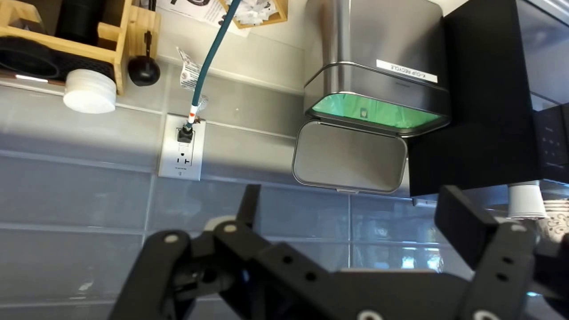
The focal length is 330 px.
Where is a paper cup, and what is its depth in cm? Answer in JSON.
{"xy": [526, 201], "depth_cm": 46.8}
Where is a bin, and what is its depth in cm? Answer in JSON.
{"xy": [400, 35], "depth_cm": 52.6}
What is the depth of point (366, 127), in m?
0.60
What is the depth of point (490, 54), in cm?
50.0
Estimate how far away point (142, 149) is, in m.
0.56
